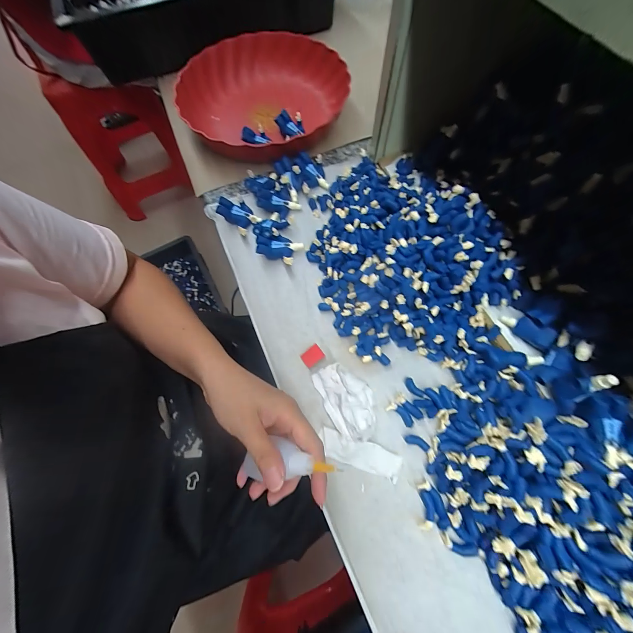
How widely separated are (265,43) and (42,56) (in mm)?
872

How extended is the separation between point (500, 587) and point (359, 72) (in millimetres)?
846

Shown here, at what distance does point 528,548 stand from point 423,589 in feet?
0.293

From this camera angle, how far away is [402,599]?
22.5 cm

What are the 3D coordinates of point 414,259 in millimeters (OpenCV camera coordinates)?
(103, -59, 289)

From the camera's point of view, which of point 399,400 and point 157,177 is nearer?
point 399,400

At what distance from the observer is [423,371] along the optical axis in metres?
0.292

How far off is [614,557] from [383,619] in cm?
17.4

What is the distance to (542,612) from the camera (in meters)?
0.202

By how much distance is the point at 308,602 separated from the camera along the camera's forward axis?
1.525 ft

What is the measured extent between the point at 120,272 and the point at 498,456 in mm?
405

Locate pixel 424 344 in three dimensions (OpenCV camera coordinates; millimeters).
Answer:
(114, 30, 292)

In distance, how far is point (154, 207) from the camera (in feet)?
4.187

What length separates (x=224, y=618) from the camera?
914mm

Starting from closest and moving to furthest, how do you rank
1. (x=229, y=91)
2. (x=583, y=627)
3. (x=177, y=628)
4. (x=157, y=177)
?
(x=583, y=627) < (x=229, y=91) < (x=177, y=628) < (x=157, y=177)

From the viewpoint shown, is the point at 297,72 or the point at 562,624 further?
the point at 297,72

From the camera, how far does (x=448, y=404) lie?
0.885 feet

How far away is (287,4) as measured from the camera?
0.453m

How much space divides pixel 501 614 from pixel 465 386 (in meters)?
0.178

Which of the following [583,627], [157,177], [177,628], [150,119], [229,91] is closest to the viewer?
[583,627]

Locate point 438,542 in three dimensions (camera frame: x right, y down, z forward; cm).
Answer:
(10.5, 19.5, 23.9)

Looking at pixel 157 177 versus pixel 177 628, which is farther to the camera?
pixel 157 177

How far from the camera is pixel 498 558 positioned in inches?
8.82
